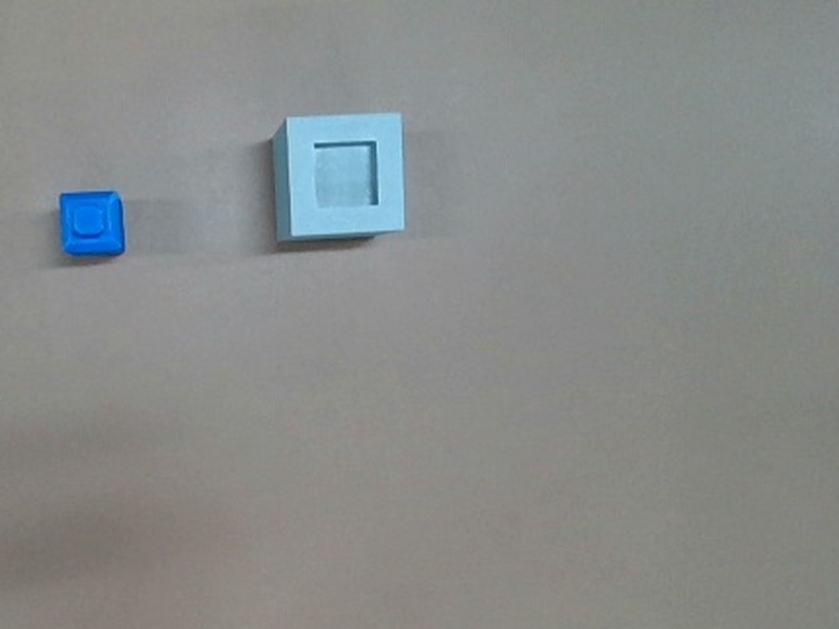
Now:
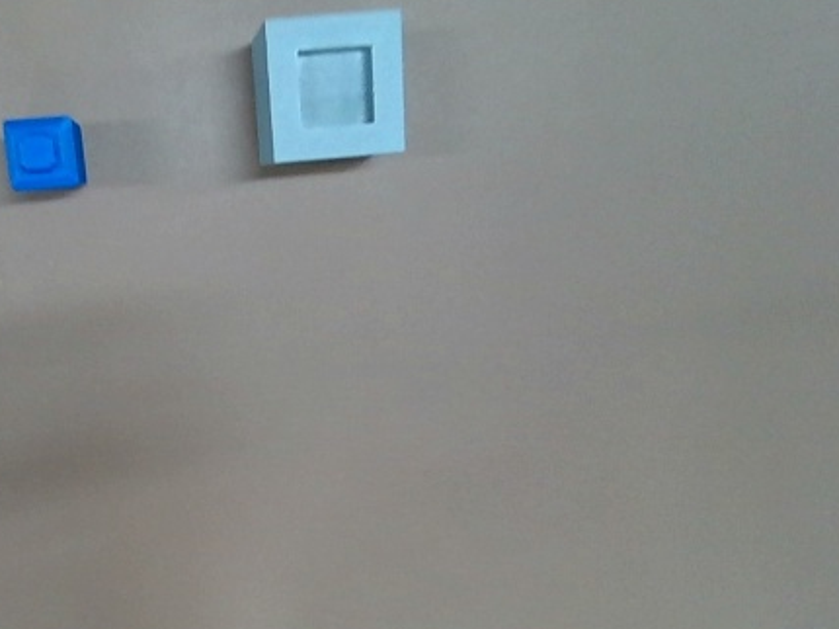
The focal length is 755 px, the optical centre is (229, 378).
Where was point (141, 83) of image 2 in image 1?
[177, 168]
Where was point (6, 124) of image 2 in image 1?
[62, 196]
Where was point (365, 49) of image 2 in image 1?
[371, 144]
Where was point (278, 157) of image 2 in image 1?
[294, 231]
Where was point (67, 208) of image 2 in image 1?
[108, 272]
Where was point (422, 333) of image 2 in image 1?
[420, 393]
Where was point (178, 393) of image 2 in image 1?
[198, 441]
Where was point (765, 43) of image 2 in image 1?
[712, 153]
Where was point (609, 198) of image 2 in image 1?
[584, 279]
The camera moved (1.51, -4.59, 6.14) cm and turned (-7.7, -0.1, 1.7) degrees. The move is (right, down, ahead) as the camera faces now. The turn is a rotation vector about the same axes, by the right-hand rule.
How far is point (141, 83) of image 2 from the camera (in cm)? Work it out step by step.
Match in image 1: (177, 168)
Lens distortion: small
Without the rotation = (177, 168) rotated by (7.7, 0.1, -1.7) degrees = (168, 56)
Disparity in x = 168 - 141 = 27 px
Pixels from centre = 168 - 229 = -61 px
Depth = (focal length * move right - pixels from centre * move ahead) / disparity = (755 * 1.51 - (-61) * 6.14) / 27 = (1140.05 - (-374.54)) / 27 = 1514.59 / 27 = 56.1 cm
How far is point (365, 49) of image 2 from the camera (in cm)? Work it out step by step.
Match in image 1: (371, 144)
Lens distortion: small
Without the rotation = (371, 144) rotated by (7.7, 0.1, -1.7) degrees = (371, 23)
Disparity in y = 23 - 49 = -26 px
Pixels from centre = 23 - 378 = -355 px
Depth = (focal length * move down - pixels from centre * move ahead) / disparity = (755 * (-4.59) - (-355) * 6.14) / (-26) = (-3465.45 - (-2179.7)) / (-26) = -1285.75 / (-26) = 49.5 cm
